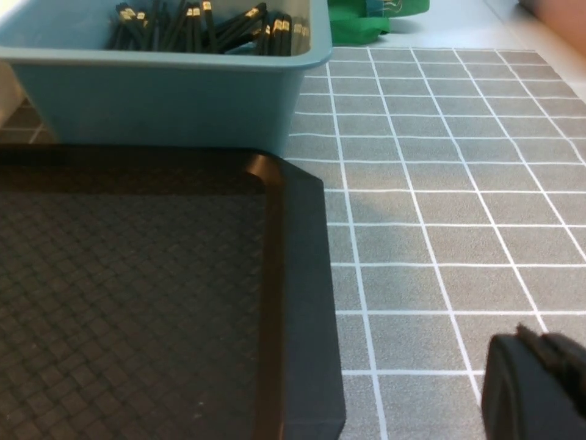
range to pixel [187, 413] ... 0.256 m.
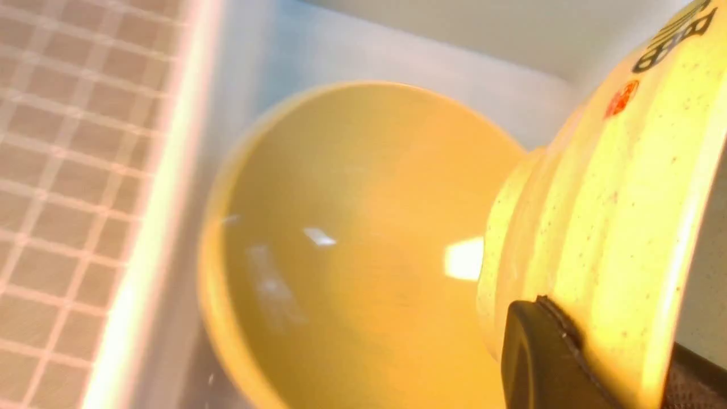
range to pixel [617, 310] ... 0.087 m.
